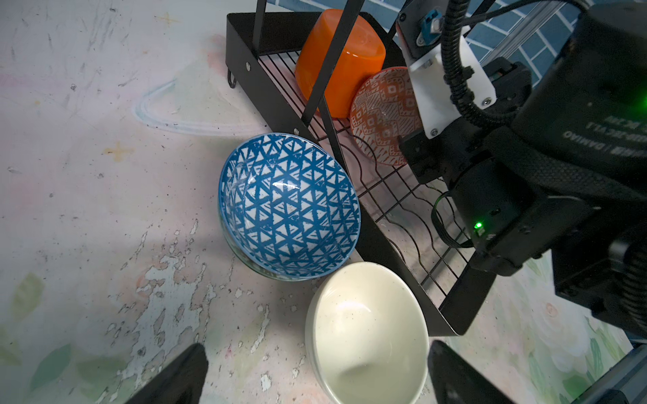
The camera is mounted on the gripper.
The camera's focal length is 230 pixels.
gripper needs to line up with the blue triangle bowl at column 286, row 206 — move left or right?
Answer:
left
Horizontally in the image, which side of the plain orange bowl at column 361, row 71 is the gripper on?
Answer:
left
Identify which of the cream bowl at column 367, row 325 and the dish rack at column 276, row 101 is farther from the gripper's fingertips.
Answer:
the dish rack
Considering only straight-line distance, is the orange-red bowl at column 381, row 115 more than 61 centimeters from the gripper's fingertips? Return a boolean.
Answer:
false
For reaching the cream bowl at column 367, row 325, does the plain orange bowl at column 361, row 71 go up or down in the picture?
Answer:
down
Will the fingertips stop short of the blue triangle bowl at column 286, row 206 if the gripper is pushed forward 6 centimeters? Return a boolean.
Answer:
true
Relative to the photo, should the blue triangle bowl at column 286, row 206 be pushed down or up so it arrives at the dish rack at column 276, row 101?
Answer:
up
